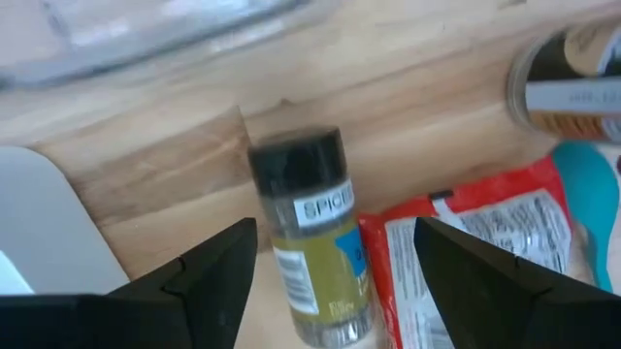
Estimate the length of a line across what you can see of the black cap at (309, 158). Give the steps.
Actual span ≈ 4.1 cm
Edges: (252, 172), (343, 150)
Apparent span = √((343 − 252)² + (172 − 150)²) = 94 px
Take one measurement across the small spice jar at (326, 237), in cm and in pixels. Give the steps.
Actual span ≈ 4.1 cm
Edges: (274, 250), (359, 230)
Apparent span = √((359 − 274)² + (250 − 230)²) = 87 px
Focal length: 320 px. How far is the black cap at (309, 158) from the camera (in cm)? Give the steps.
Depth = focal length × actual span / apparent span = 320 × 4.1 / 94 = 14.0 cm
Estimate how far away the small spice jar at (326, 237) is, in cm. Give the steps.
Depth = focal length × actual span / apparent span = 320 × 4.1 / 87 = 15.1 cm
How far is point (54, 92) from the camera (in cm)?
15.3
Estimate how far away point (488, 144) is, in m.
0.183
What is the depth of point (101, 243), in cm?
16.8
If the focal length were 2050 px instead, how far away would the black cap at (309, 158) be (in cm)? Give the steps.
Depth = focal length × actual span / apparent span = 2050 × 4.1 / 94 = 89.4 cm
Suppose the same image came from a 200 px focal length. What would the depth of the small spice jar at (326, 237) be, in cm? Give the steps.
Depth = focal length × actual span / apparent span = 200 × 4.1 / 87 = 9.4 cm
